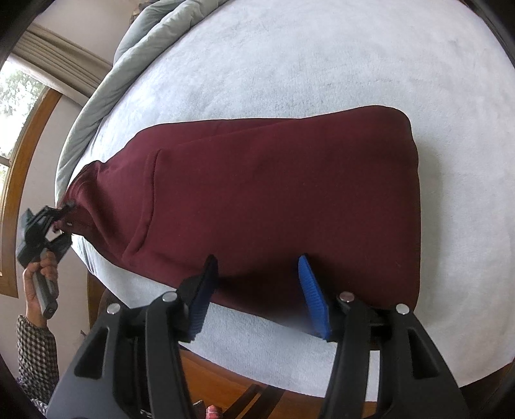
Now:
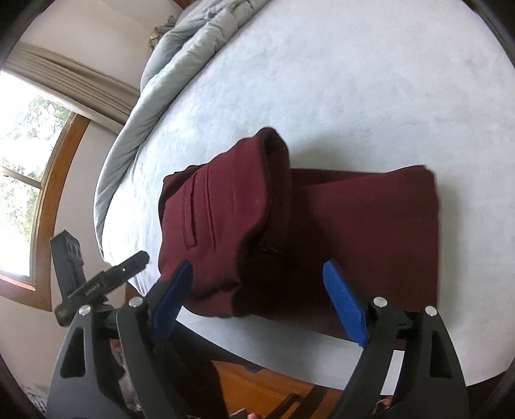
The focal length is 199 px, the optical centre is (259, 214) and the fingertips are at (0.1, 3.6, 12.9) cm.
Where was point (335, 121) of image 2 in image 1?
[293, 78]
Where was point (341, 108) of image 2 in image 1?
[302, 67]
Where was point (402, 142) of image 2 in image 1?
[369, 96]
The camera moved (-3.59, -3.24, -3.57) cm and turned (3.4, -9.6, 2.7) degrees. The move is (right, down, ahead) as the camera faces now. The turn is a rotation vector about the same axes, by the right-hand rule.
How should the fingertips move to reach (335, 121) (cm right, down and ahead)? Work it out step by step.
Match in image 1: (293, 78)
Lens distortion: too large to triangulate
Depth by eye ~ 24.0 cm
Right of the camera ~ 10.6 cm
Down from the camera ~ -12.8 cm
From the fingertips = (right, down, depth) - fingertips = (10.6, -12.8, 24.0) - (0.1, 3.6, 12.9) = (10.5, -16.4, 11.1) cm
Between the fingers? no
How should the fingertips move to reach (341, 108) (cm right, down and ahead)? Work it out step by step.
Match in image 1: (302, 67)
Lens distortion: too large to triangulate
Depth by eye ~ 23.9 cm
Right of the camera ~ 11.9 cm
Down from the camera ~ -15.2 cm
From the fingertips = (right, down, depth) - fingertips = (11.9, -15.2, 23.9) - (0.1, 3.6, 12.9) = (11.8, -18.8, 11.0) cm
Between the fingers? no
